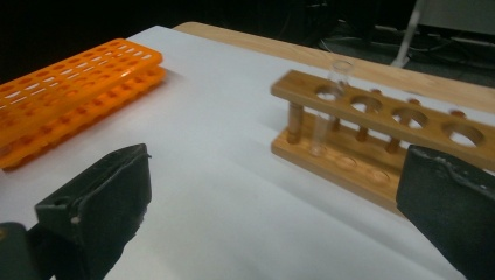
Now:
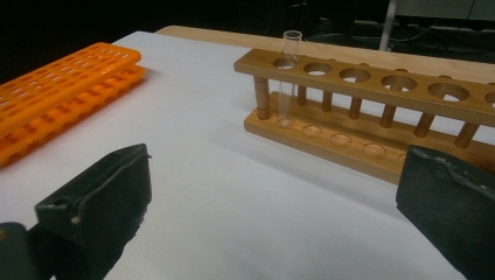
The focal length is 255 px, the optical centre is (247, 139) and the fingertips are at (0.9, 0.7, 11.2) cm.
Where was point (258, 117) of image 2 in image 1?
[287, 140]
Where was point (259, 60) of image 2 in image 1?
[299, 85]
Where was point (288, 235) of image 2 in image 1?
out of view
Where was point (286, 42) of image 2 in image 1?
[333, 70]
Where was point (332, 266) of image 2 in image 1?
out of view
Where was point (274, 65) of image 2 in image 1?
[316, 93]
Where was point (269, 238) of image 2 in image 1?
out of view
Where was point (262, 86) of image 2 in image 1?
[297, 112]
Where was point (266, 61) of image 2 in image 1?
[307, 87]
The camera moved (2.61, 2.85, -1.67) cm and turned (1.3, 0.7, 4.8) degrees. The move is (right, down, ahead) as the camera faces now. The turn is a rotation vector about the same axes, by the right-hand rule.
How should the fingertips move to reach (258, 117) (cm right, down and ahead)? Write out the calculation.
Same point in image 1: (287, 140)
Lens distortion: small
Corrected for the turn = (287, 140) rotated by (-1.3, -0.7, -4.8) degrees = (284, 143)
Parallax in x = 284 − 258 = 26 px
Pixels from centre = 284 − 247 = 37 px
Depth = (focal length × move right − pixels from centre × move ahead) ÷ parallax = (255 × 2.61 − 37 × (-1.67)) ÷ 26 = (665.55 − (-61.79)) ÷ 26 = 727.34 ÷ 26 = 28.0 cm
Right of the camera = (x − centre x) × depth ÷ focal length = (258 − 247) × 28.0 ÷ 255 = 1.2 cm
Down from the camera = (y − centre y) × depth ÷ focal length = (117 − 139) × 28.0 ÷ 255 = -2.4 cm
Offset = (right, down, depth) − fingertips = (1.2, -2.4, 28.0) − (0.9, 0.7, 11.2) = (0.3, -3.1, 16.8) cm
Between the fingers? no
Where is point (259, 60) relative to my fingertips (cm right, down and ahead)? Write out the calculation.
Same point in image 1: (299, 85)
Lens distortion: small
Corrected for the turn = (299, 85) rotated by (-1.3, -0.7, -4.8) degrees = (291, 87)
Parallax in x = 291 − 259 = 32 px
Pixels from centre = 291 − 247 = 44 px
Depth = (focal length × move right − pixels from centre × move ahead) ÷ parallax = (255 × 2.61 − 44 × (-1.67)) ÷ 32 = (665.55 − (-73.48)) ÷ 32 = 739.03 ÷ 32 = 23.1 cm
Right of the camera = (x − centre x) × depth ÷ focal length = (259 − 247) × 23.1 ÷ 255 = 1.1 cm
Down from the camera = (y − centre y) × depth ÷ focal length = (60 − 139) × 23.1 ÷ 255 = -7.2 cm
Offset = (right, down, depth) − fingertips = (1.1, -7.2, 23.1) − (0.9, 0.7, 11.2) = (0.2, -7.9, 11.9) cm
Between the fingers? no
